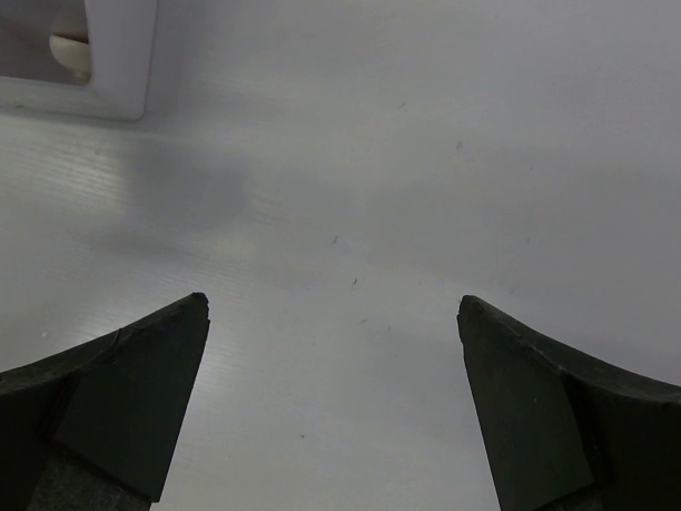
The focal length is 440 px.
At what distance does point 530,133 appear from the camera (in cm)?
33.1

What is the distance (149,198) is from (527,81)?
0.305m

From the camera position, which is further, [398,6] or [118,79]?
[398,6]

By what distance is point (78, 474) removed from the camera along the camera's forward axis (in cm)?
8.1

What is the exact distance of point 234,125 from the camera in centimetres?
33.6

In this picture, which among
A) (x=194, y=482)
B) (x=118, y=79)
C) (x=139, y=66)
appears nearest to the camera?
(x=118, y=79)

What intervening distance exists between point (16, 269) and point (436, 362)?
0.333 m

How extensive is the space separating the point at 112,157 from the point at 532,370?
34.4 cm

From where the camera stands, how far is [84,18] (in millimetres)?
271

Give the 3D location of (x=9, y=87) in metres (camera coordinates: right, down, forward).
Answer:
(-0.212, -0.108, 0.279)

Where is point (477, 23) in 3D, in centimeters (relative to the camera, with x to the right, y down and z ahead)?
(10.6, -17.9, 33.2)

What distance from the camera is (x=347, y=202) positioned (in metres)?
0.334

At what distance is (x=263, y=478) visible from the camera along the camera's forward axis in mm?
337

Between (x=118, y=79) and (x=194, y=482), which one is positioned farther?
(x=194, y=482)

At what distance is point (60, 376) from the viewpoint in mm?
80

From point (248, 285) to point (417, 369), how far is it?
0.144m

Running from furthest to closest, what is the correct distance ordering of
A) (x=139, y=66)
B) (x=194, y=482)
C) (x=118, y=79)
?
(x=194, y=482)
(x=139, y=66)
(x=118, y=79)

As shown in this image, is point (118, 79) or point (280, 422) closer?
point (118, 79)

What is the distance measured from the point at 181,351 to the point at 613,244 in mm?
329

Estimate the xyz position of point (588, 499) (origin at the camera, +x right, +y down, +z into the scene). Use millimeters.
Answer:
(41, 40, 72)

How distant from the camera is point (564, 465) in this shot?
3.01 inches

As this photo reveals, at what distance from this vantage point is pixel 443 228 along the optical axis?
333mm

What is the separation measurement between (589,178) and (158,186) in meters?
0.332
